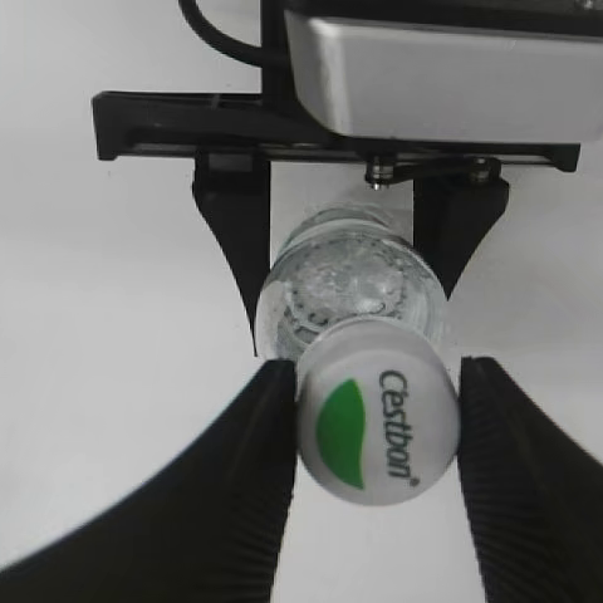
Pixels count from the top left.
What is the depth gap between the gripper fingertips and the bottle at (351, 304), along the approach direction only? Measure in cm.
about 3.8 centimeters
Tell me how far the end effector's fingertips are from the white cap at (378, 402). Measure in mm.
about 18 millimeters
